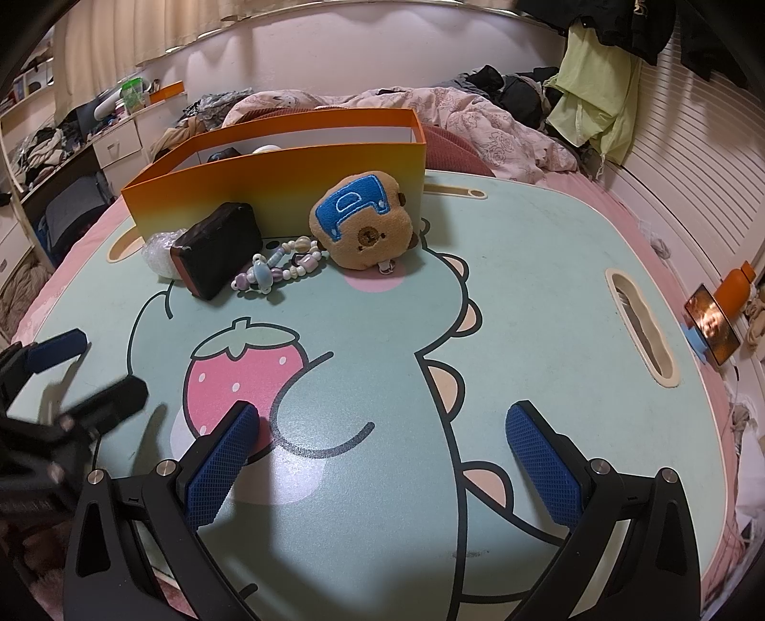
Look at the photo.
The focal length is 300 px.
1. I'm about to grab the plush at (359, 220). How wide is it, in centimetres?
5.1 cm
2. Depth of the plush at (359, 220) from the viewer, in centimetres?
14.2 cm
